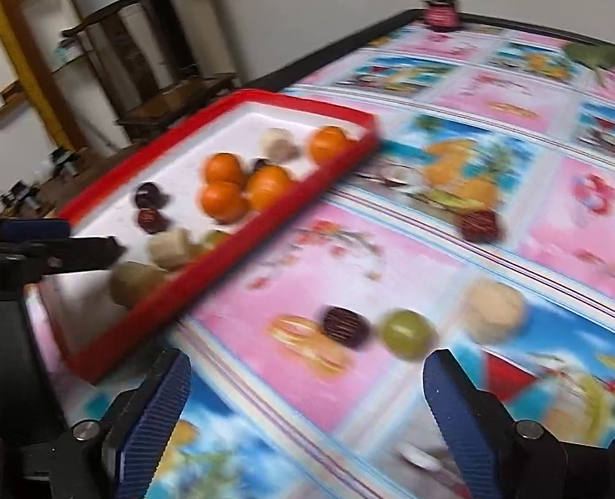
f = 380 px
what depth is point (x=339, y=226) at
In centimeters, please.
25.8 cm
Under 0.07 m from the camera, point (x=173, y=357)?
no
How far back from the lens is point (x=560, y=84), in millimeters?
340 mm
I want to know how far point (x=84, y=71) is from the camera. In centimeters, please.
156.1 cm
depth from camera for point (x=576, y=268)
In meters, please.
0.185 m
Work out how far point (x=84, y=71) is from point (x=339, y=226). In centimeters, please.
198.2 cm
